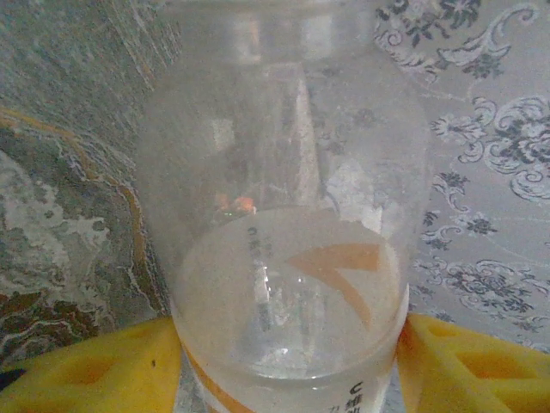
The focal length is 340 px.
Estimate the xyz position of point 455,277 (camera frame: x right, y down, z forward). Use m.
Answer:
(0.117, 0.047, 0.223)

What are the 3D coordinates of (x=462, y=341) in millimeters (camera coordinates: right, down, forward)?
(40, 29, 72)

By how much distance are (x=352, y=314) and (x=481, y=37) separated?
113mm

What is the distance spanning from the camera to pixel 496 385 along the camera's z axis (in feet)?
0.187

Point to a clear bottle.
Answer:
[284, 258]

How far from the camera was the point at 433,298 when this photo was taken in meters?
0.252

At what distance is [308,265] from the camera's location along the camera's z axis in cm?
6.8

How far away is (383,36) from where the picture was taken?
137 millimetres

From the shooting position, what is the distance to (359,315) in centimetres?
7.0

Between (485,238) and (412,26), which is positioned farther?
(485,238)

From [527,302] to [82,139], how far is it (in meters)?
0.245

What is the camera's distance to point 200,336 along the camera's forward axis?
0.238 feet

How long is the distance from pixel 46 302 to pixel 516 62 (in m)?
0.161

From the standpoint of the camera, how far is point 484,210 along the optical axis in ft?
0.566

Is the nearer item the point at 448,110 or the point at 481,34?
the point at 481,34

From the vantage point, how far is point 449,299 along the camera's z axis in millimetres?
242

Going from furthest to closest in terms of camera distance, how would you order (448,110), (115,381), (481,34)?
(448,110) → (481,34) → (115,381)

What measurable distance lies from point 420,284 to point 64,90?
24.6cm
